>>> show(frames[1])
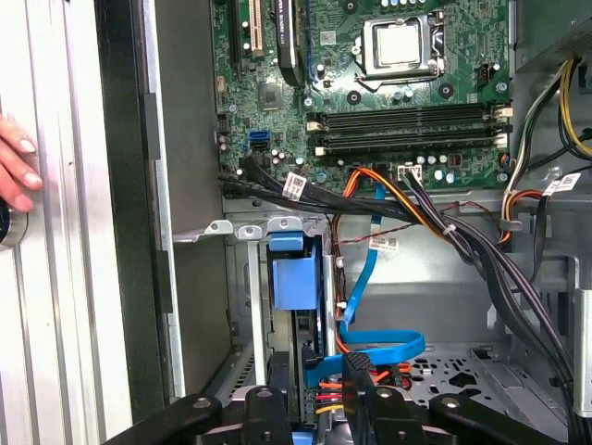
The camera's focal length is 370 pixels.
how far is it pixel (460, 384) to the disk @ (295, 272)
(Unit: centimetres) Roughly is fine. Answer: 19 cm
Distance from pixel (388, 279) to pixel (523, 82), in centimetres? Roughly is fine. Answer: 20 cm
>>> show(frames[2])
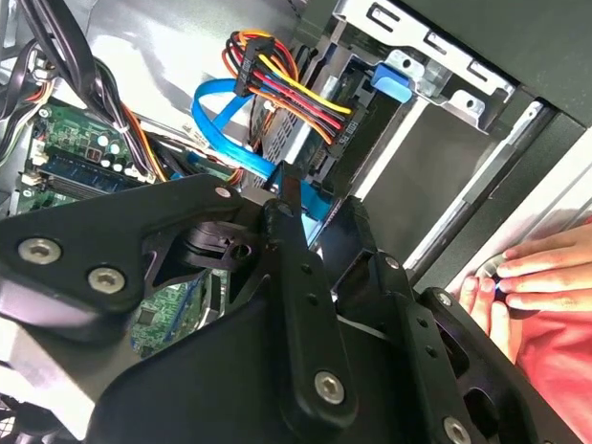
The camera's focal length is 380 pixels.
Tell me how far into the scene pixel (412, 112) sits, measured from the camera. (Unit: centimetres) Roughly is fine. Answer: 17 cm
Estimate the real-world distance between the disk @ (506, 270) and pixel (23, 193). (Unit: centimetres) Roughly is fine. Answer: 47 cm
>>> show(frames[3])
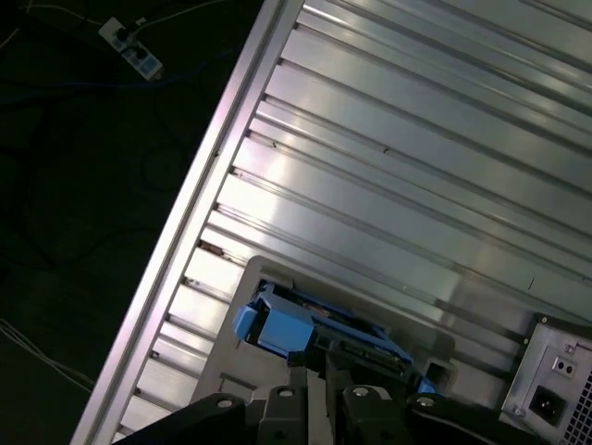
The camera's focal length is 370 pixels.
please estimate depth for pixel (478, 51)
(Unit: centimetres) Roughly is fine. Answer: 37 cm
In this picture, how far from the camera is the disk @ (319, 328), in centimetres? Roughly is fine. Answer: 21 cm
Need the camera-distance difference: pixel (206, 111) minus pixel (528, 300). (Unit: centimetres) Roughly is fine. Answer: 84 cm
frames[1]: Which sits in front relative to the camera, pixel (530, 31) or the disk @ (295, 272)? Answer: the disk @ (295, 272)
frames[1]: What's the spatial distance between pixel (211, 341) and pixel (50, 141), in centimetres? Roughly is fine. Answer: 27 cm
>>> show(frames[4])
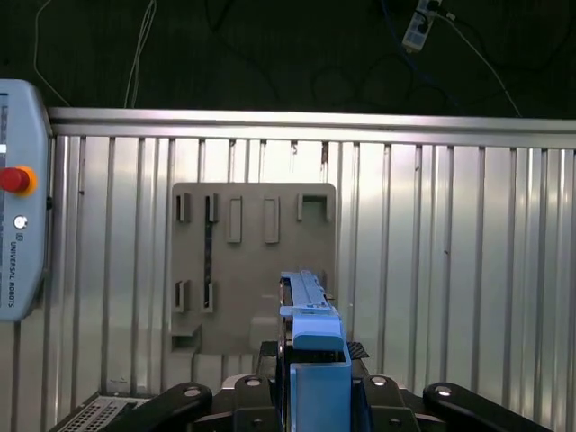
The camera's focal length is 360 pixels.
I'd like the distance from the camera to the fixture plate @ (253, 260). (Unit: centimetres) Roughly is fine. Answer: 45 cm
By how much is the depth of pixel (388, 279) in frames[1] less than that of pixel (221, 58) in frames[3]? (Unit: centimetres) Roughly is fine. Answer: 87 cm
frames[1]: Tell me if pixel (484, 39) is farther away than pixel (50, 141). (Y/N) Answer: N
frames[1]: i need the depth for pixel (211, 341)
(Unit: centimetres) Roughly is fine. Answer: 29 cm
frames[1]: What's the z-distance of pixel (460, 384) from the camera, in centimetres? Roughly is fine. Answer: 28 cm
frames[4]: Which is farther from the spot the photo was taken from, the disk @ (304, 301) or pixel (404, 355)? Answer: pixel (404, 355)
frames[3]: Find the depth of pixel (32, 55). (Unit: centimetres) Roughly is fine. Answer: 119 cm
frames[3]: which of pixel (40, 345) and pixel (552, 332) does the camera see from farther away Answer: pixel (40, 345)
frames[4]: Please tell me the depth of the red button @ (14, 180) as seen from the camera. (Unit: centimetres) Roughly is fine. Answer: 41 cm
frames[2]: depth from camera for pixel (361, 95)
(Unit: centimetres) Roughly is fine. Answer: 16 cm
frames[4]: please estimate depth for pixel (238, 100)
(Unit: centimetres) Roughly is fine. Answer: 130 cm
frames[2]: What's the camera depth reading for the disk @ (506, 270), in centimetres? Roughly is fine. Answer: 41 cm
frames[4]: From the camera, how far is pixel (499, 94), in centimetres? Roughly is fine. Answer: 128 cm
